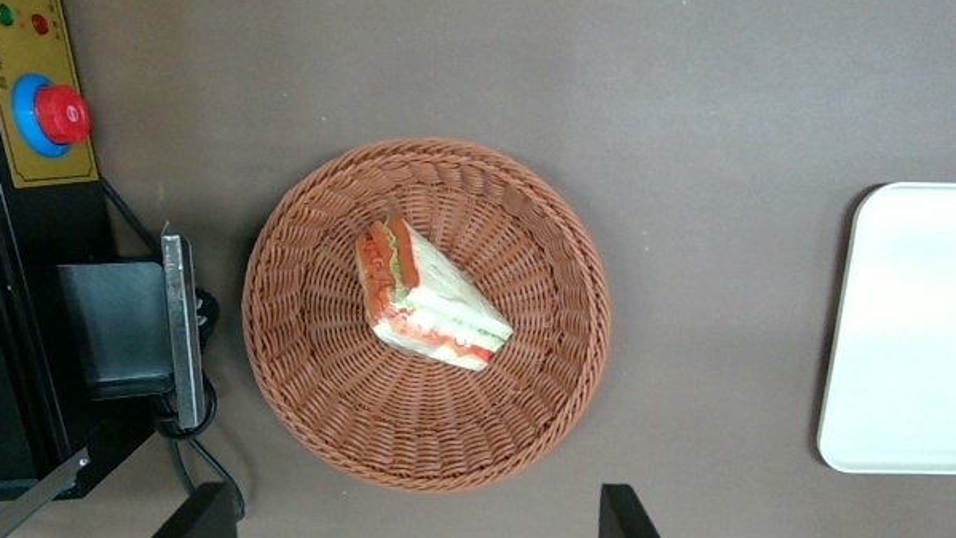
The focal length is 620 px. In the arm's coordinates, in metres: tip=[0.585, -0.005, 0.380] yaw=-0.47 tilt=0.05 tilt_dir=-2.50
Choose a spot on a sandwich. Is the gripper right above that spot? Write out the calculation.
Sandwich: pixel (428, 300)
Spot straight below the gripper: (459, 273)
Offset right in the image ≈ -0.020 m
Offset up in the image ≈ -0.005 m
Image right, in the arm's axes = (cos(yaw), sin(yaw)) = (cos(-0.47), sin(-0.47)) = (0.892, -0.453)
Image up, in the arm's axes = (-sin(yaw), cos(yaw)) = (0.453, 0.892)
Move = offset right × image right + offset up × image up = -0.020 × (0.892, -0.453) + (-0.005) × (0.453, 0.892) = (-0.020, 0.005) m
New position = tip + move = (0.585, -0.005) + (-0.020, 0.005) = (0.565, 0.000) m
Distance to move = √((-0.020)² + 0.005²) = 0.021 m
Lined up (within 0.02 m)? 0.021 ≥ 0.02, so no
